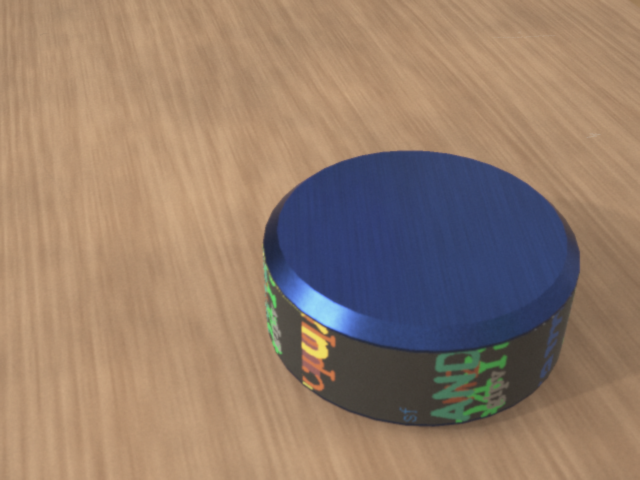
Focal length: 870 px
The can near column 418, row 286 lies at roughly 21 cm from the camera.
A gripper closing on the can near column 418, row 286 needs an opening of about 8 cm.
